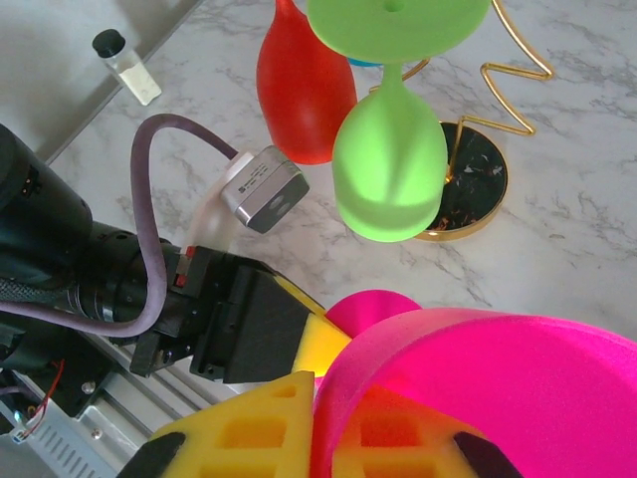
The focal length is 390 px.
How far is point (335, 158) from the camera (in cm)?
25.8
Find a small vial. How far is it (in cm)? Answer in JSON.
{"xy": [122, 60], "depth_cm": 55.5}
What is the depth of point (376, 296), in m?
0.223
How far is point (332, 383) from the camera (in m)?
0.083
